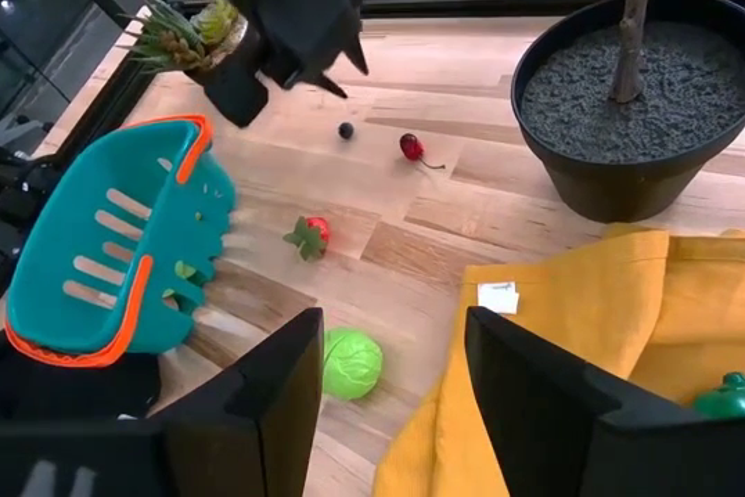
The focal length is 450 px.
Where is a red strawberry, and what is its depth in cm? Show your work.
Position in the image: (310, 236)
Opposite edges: (296, 221), (324, 249)
Size in the image = √((324 − 296)² + (249 − 221)²) = 40 px
True size ≈ 3.4 cm
Depth = focal length × true size ÷ size in the image = 450 × 3.4 ÷ 40 = 38.2 cm
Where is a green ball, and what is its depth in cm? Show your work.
Position in the image: (353, 353)
Opposite edges: (351, 399), (354, 329)
Size in the image = √((354 − 351)² + (399 − 329)²) = 70 px
True size ≈ 4.7 cm
Depth = focal length × true size ÷ size in the image = 450 × 4.7 ÷ 70 = 30.2 cm
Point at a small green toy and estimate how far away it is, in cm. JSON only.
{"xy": [744, 398], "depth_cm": 20.9}
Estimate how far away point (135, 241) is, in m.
0.495
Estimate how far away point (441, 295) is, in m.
0.336
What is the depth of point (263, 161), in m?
0.488
